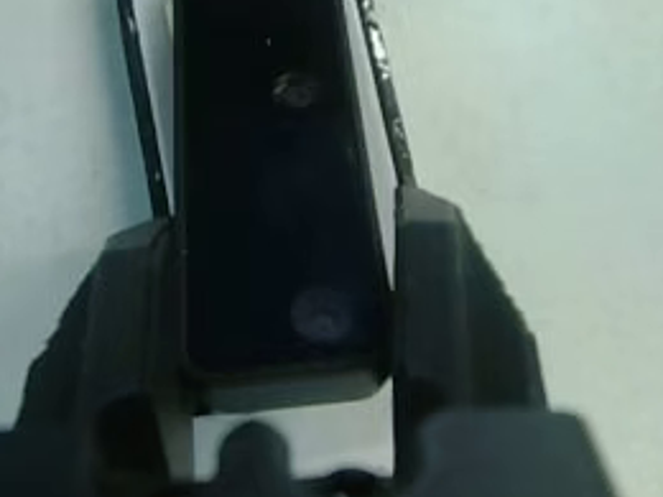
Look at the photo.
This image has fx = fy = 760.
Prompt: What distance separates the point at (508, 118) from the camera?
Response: 17.2cm

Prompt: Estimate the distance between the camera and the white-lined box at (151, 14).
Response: 14.4cm

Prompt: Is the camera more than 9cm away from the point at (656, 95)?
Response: Yes

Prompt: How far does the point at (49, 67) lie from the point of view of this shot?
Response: 16.3cm

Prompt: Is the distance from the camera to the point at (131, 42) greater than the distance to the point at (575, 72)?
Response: No

